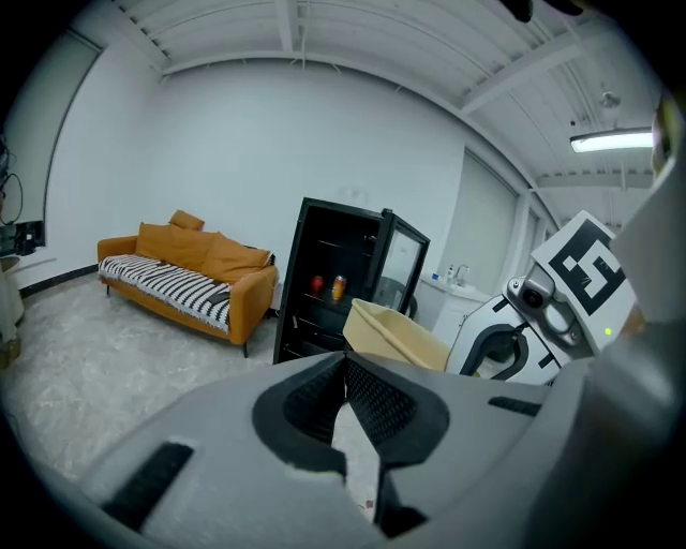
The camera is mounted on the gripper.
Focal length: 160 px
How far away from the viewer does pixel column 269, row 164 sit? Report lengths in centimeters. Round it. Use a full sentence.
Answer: From the lens, pixel column 269, row 164 is about 119 cm away.
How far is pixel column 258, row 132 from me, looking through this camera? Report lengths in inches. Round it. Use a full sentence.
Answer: From the lens, pixel column 258, row 132 is about 43 in away.
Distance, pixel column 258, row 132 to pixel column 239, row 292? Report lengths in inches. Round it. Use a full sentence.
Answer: As the crow flies, pixel column 258, row 132 to pixel column 239, row 292 is 57 in.
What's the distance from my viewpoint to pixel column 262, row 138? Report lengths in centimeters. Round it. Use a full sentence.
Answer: The camera is separated from pixel column 262, row 138 by 111 cm.
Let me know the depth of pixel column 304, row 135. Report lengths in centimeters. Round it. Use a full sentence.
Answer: Along the camera's viewing axis, pixel column 304, row 135 is 115 cm out.
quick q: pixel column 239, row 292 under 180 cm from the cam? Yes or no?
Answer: Yes
